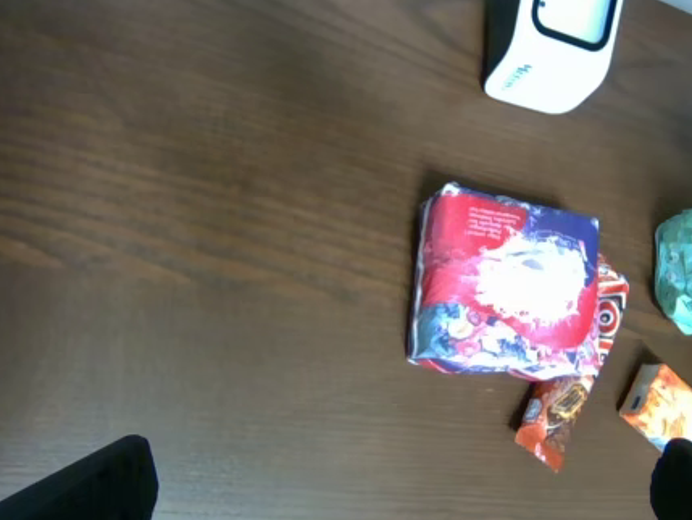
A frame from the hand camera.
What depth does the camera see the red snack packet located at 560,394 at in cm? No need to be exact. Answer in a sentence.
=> The red snack packet located at 560,394 is at a depth of 39 cm.
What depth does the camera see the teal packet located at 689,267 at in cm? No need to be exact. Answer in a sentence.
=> The teal packet located at 689,267 is at a depth of 44 cm.
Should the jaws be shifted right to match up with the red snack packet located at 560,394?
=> yep
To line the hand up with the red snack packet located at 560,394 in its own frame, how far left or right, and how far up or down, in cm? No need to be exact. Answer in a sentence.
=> To line the gripper up with the red snack packet located at 560,394 in its own frame, it should move 12 cm to the right and 17 cm down.
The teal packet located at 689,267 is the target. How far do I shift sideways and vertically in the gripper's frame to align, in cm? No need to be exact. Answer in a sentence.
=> To line the gripper up with the teal packet located at 689,267 in its own frame, it should move 24 cm to the right and 11 cm down.
